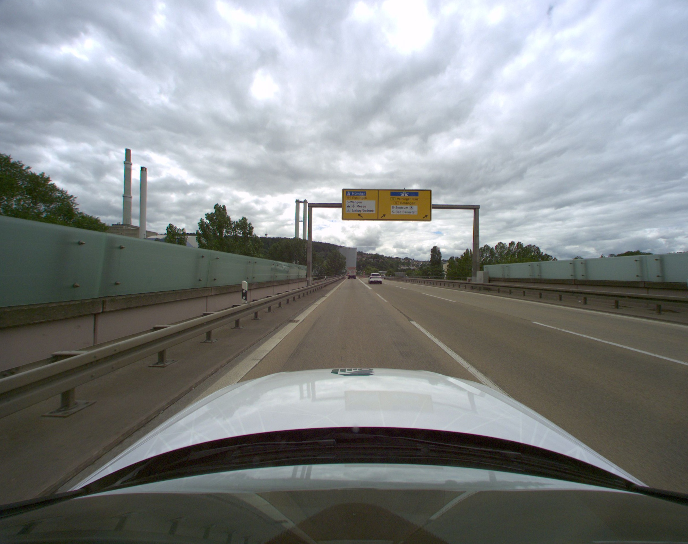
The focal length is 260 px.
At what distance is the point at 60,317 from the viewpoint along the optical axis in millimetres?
3393

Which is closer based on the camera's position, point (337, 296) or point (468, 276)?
point (337, 296)

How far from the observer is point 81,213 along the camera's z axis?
85.8 ft

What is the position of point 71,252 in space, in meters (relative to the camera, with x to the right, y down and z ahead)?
(-3.88, -0.25, 3.60)

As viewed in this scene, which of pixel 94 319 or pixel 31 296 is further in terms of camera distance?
pixel 94 319

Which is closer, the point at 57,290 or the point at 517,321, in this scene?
the point at 57,290

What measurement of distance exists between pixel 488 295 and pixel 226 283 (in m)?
15.7

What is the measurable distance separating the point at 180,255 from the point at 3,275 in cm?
292

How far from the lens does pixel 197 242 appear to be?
27307 mm

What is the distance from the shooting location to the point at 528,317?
830 cm

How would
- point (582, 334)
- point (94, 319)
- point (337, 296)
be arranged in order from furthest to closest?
point (337, 296), point (582, 334), point (94, 319)

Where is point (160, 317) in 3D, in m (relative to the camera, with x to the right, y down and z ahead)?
(-3.88, 0.96, 5.30)

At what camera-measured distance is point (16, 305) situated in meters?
3.05

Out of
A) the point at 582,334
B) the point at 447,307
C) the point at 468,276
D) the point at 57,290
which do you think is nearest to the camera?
the point at 57,290

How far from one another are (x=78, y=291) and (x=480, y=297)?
647 inches

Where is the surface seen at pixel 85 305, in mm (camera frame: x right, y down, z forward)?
(-3807, 491, 3715)

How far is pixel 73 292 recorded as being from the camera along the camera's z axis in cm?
368

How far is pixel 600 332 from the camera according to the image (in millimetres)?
6238

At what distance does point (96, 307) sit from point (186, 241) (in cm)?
2320

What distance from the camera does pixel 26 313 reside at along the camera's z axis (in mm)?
3030

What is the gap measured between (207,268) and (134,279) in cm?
241

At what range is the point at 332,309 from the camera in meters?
11.1

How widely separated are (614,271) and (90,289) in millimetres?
16874
